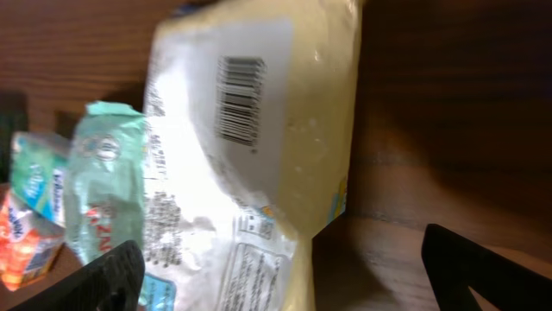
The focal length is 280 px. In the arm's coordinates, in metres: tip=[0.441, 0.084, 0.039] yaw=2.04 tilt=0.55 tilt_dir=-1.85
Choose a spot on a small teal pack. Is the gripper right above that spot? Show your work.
Small teal pack: at (104, 178)
Where the gripper would land: (272, 257)
Offset right in the image ≈ -0.105 m
Offset up in the image ≈ 0.018 m
Image right, in the arm's axes = (cos(yaw), sin(yaw)) = (cos(2.04), sin(2.04)) = (-0.452, 0.892)
Image up, in the arm's axes = (-sin(yaw), cos(yaw)) = (-0.892, -0.452)
Move = offset right * image right + offset up * image up = -0.105 * (-0.452, 0.892) + 0.018 * (-0.892, -0.452) = (0.031, -0.102) m
Target = tip + move = (0.441, 0.084) + (0.031, -0.102) = (0.472, -0.018) m
Distance to move = sqrt(0.031^2 + (-0.102)^2) = 0.107 m
Lined up (within 0.02 m)? 0.107 >= 0.02, so no
